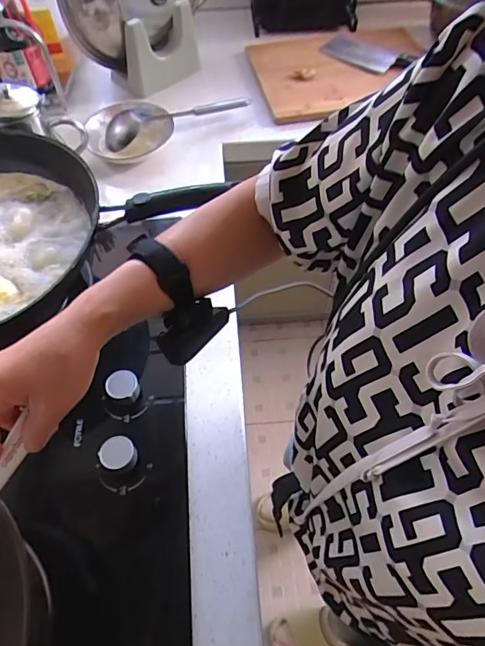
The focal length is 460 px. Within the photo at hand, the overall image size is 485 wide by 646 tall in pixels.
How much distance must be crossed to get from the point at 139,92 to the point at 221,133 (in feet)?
0.82

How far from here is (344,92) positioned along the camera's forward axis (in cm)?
96.8

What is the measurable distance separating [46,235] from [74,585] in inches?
19.00

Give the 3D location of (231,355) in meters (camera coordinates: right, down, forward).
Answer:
(-0.015, 0.046, 0.643)

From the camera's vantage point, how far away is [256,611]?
0.49m

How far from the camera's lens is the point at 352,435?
294 mm

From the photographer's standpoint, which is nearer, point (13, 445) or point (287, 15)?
point (13, 445)

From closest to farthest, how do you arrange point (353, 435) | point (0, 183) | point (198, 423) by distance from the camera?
point (353, 435), point (198, 423), point (0, 183)

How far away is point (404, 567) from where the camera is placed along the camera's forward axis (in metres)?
0.25

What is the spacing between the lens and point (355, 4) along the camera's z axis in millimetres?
1074

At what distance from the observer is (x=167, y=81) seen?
104.6 cm

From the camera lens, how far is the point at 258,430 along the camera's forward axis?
136.4 cm

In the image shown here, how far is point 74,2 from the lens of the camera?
923 mm

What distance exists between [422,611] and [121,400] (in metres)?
0.42

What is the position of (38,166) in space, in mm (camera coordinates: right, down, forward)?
(-287, -220, 650)

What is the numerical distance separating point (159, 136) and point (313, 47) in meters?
0.41

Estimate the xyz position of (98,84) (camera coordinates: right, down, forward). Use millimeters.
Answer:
(-306, -508, 984)

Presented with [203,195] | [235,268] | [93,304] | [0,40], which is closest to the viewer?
[93,304]

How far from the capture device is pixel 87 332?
0.34m

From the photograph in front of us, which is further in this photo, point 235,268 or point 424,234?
point 235,268

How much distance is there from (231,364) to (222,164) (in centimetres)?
46.2

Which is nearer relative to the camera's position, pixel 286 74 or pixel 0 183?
pixel 0 183

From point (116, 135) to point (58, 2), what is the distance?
0.30 m
